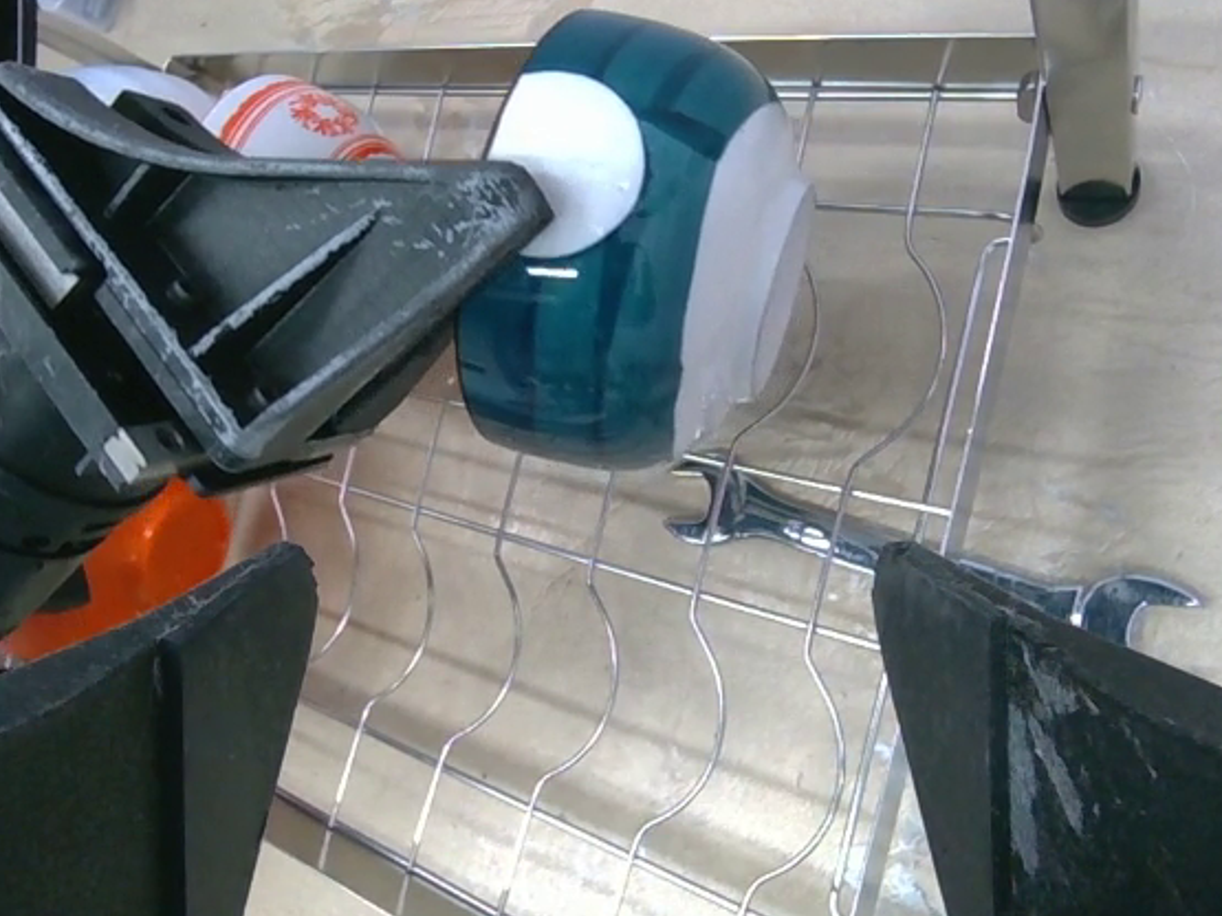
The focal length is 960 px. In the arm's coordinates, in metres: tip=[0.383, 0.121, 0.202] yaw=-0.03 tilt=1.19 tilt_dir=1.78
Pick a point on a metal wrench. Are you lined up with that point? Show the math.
Metal wrench: at (835, 536)
Spot straight below the gripper: (897, 621)
Offset right in the image ≈ -0.018 m
Offset up in the image ≈ 0.028 m
Image right, in the arm's axes = (cos(yaw), sin(yaw)) = (cos(-0.03), sin(-0.03)) = (1.000, -0.030)
Image up, in the arm's axes = (-sin(yaw), cos(yaw)) = (0.030, 1.000)
Move = offset right * image right + offset up * image up = -0.018 * (1.000, -0.030) + 0.028 * (0.030, 1.000) = (-0.017, 0.029) m
Goal = tip + move = (0.383, 0.121) + (-0.017, 0.029) = (0.366, 0.150) m
Length of the move = sqrt((-0.017)^2 + 0.029^2) = 0.034 m
Lined up (within 0.02 m)? 0.034 >= 0.02, so no
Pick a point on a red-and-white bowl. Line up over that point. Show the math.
Red-and-white bowl: at (300, 117)
Spot straight below the gripper: (897, 621)
Offset right in the image ≈ -0.149 m
Offset up in the image ≈ 0.160 m
Image right, in the arm's axes = (cos(yaw), sin(yaw)) = (cos(-0.03), sin(-0.03)) = (1.000, -0.030)
Image up, in the arm's axes = (-sin(yaw), cos(yaw)) = (0.030, 1.000)
Move = offset right * image right + offset up * image up = -0.149 * (1.000, -0.030) + 0.160 * (0.030, 1.000) = (-0.144, 0.164) m
Goal = tip + move = (0.383, 0.121) + (-0.144, 0.164) = (0.239, 0.285) m
Length of the move = sqrt((-0.144)^2 + 0.164^2) = 0.218 m
Lined up to begin with (within 0.02 m)? 0.218 >= 0.02, so no
